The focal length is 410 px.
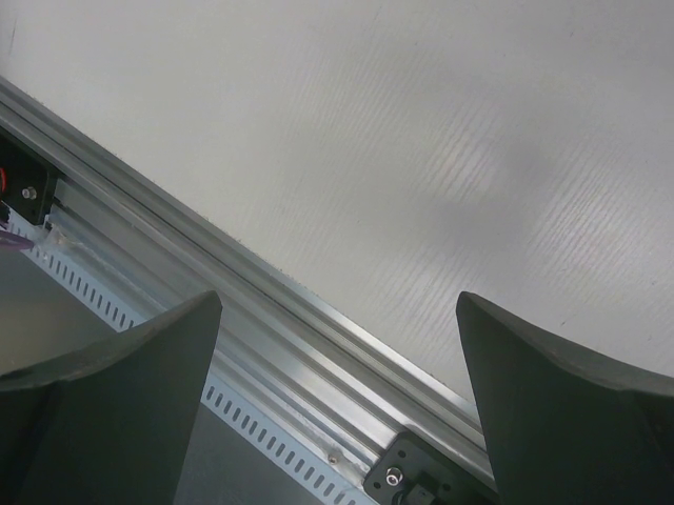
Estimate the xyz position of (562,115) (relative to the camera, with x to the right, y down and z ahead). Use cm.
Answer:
(13.4, -8.6, 24.4)

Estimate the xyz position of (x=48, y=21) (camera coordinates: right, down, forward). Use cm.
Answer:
(-27.0, -22.1, 38.0)

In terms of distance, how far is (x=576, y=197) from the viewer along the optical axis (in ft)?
0.82

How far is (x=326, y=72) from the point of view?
0.957 ft

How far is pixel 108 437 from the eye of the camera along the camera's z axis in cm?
8.1

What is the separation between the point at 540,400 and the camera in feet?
0.29

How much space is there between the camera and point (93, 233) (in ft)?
1.36

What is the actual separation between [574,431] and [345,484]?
0.33 metres

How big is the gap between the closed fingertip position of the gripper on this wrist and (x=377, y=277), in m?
0.16

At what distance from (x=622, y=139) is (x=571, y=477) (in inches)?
8.91

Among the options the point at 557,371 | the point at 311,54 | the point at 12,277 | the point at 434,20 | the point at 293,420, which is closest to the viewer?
the point at 557,371

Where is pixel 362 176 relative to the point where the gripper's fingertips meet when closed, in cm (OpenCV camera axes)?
(1.9, -7.7, 14.7)

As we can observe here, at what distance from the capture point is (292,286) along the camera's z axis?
34.0 centimetres

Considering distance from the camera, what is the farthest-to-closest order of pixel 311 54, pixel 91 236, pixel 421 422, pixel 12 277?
pixel 12 277
pixel 91 236
pixel 421 422
pixel 311 54

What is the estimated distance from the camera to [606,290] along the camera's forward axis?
25.3 centimetres

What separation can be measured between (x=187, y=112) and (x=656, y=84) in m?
0.33

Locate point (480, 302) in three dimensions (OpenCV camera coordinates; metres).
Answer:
(0.046, 0.014, 0.133)

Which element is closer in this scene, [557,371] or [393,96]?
[557,371]

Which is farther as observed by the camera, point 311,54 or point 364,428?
point 364,428

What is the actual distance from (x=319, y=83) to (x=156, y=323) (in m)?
0.24

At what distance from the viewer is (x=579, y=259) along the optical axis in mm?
255

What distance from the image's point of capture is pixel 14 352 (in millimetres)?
508

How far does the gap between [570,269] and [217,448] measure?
355 millimetres

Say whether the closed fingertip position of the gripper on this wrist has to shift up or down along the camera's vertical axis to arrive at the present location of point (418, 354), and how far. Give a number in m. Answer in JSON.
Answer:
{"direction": "down", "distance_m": 0.055}

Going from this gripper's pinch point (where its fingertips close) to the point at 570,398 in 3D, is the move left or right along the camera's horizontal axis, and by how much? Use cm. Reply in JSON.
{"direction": "right", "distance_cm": 4.6}

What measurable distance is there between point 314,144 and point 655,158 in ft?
0.70

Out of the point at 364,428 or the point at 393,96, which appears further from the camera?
the point at 364,428
